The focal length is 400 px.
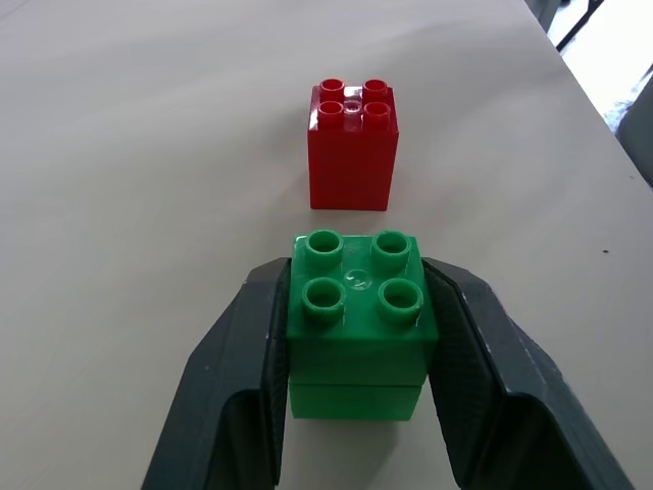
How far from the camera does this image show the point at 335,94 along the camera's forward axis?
0.148 m

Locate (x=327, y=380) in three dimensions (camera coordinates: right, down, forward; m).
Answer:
(0.000, 0.030, 0.088)

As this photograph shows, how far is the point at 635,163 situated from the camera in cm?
20.0

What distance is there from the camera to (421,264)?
92mm

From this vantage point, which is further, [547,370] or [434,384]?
[434,384]

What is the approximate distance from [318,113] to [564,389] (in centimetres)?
11.4

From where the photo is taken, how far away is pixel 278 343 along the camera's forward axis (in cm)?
6.8

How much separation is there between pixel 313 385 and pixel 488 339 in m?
0.041

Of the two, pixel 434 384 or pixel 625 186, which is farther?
pixel 625 186

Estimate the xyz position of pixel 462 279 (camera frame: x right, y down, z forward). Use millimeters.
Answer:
(28, 7, 82)

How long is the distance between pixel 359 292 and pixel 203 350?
0.033 meters

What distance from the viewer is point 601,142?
196 mm

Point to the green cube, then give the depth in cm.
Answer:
(354,305), 8.1 cm

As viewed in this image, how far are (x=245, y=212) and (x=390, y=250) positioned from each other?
0.089m

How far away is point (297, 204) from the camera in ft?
0.560

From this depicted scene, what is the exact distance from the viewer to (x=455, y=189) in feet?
0.562

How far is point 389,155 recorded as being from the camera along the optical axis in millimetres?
148

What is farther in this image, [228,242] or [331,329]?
[228,242]
